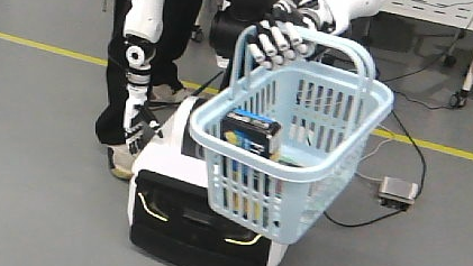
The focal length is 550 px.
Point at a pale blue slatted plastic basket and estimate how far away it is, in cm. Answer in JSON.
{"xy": [327, 108], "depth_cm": 102.6}
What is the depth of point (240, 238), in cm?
146.2
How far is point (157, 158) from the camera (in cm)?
151.8
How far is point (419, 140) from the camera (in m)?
2.35
